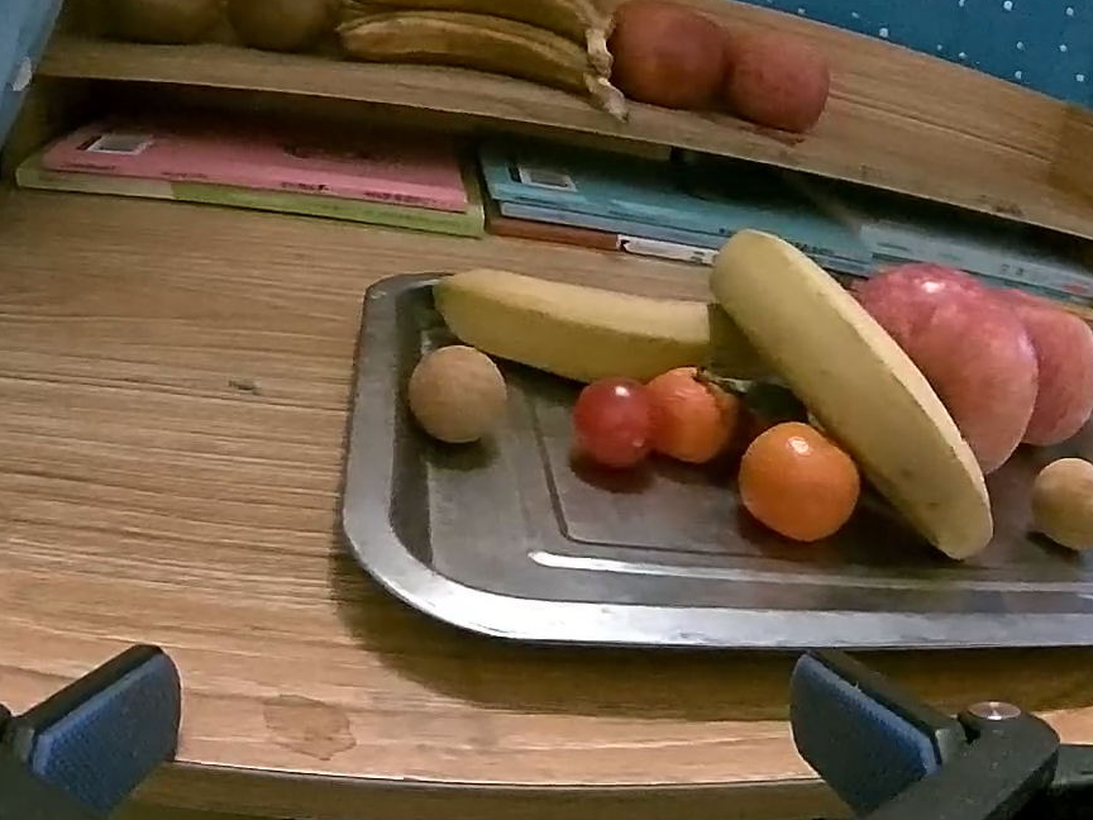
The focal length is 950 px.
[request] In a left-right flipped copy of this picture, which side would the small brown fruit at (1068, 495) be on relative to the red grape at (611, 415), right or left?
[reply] left
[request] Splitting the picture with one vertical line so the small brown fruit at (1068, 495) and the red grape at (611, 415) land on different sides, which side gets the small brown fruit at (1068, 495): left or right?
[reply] right
